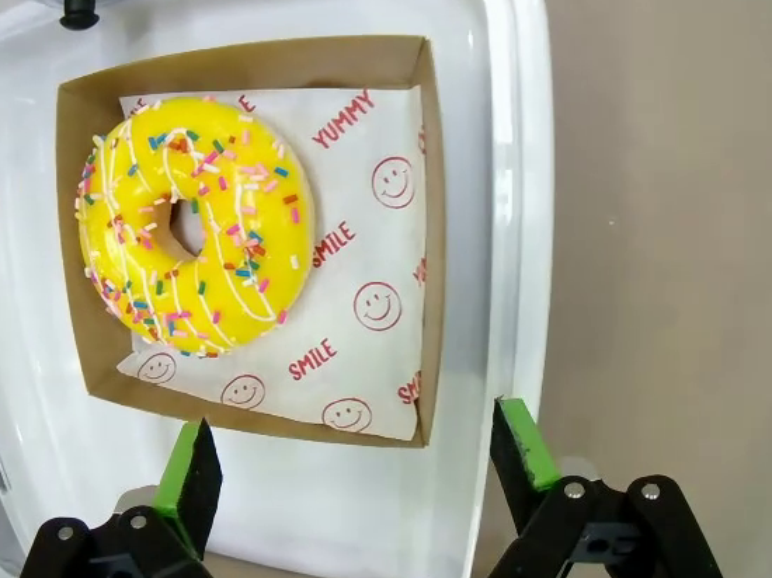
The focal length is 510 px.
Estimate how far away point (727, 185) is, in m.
0.149
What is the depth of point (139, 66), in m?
0.161
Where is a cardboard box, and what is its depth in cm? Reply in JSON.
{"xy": [385, 62], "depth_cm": 15.3}
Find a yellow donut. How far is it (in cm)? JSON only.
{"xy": [204, 153], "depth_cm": 15.5}
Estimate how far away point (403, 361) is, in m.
0.186
